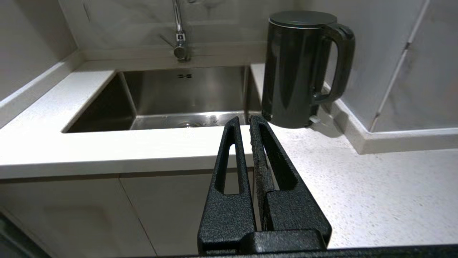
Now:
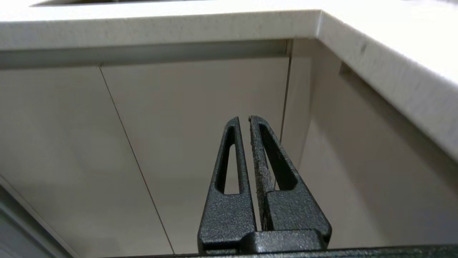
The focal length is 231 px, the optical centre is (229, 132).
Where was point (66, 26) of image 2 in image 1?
[100, 163]
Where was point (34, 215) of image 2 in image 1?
out of view
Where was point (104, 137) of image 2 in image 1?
[121, 215]
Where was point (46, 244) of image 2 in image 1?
out of view
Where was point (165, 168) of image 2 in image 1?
[167, 232]
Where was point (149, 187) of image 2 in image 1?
[154, 242]
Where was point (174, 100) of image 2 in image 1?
[173, 195]
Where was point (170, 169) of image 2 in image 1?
[170, 232]
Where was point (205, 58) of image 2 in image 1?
[194, 174]
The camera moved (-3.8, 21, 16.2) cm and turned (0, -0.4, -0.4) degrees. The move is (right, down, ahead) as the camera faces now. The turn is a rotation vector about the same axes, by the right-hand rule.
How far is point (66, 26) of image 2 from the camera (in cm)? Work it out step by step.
In image 1: (100, 163)
Lens distortion: small
With the camera's turn undone = (100, 163) rotated by (0, 0.4, 0.4) degrees = (102, 162)
Shift in y = 162 - 26 = 136 px
Pixels from centre = 162 - 132 = 30 px
Depth = (focal length × move down - pixels from centre × move ahead) / shift = (231 × 21 - 30 × 16.2) / 136 = (4851 - 486) / 136 = 4365 / 136 = 32.1 cm
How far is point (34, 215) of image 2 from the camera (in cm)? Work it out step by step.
In image 1: out of view, so can't triangulate
Depth by eye ≈ 60.8 cm
